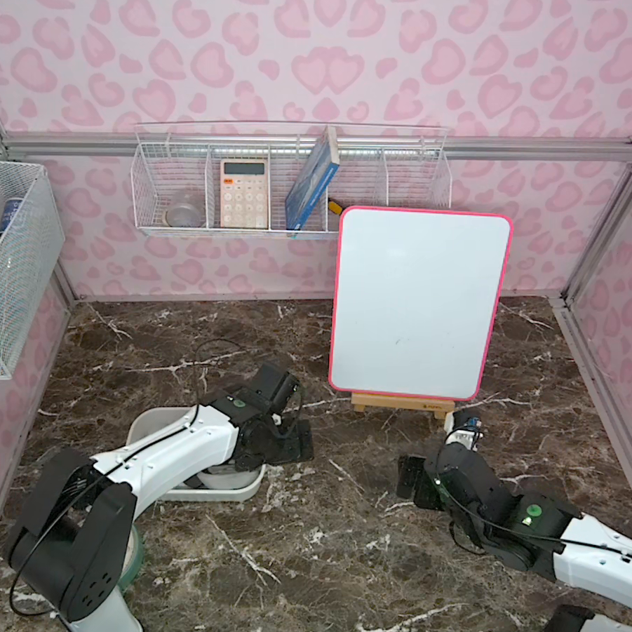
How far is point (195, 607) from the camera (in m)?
0.812
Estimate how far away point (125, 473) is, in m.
0.501
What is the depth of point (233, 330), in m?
1.177
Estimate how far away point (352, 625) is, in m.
0.793
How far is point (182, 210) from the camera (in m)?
0.968
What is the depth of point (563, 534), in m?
0.550
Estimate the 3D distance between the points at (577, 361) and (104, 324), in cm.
104.4
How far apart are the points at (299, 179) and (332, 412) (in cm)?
45.0
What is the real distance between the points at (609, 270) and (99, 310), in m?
1.140
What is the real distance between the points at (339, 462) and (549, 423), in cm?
41.9
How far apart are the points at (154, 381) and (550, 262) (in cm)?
92.9
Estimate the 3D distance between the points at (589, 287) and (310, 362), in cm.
67.8
